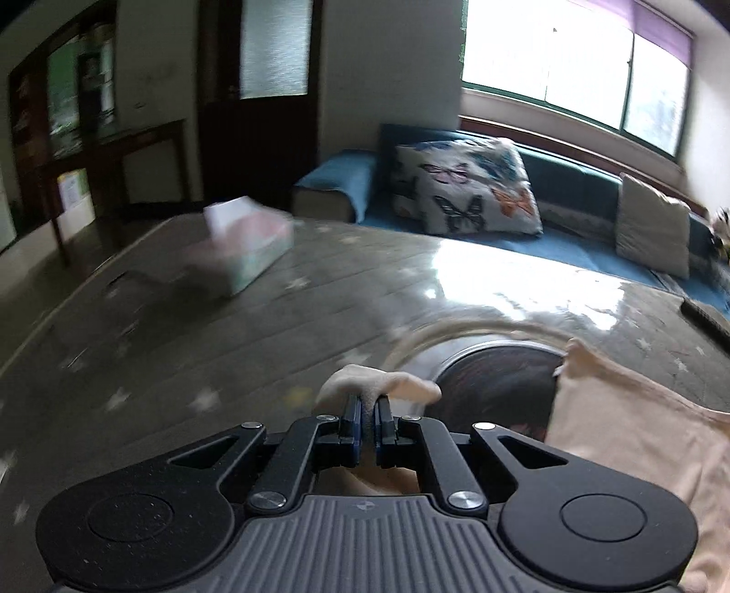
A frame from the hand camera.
As far as I can tell, the surface at (x=173, y=126) is 164.7 cm from the camera.
As far as I can tell, the surface at (x=630, y=355) is 32.0 cm from the camera.
As far as I can tell, the surface at (x=514, y=289) is 40.9 cm from the camera.
As far as I can tell, the surface at (x=632, y=188) is 131.9 cm from the camera.
As far as I can tell, the surface at (x=441, y=258) is 45.6 cm from the camera.
As far as I can tell, the surface at (x=423, y=283) is 40.2 cm from the camera.
Relative to the camera, the surface at (x=291, y=90) sits at a depth of 180.5 cm.
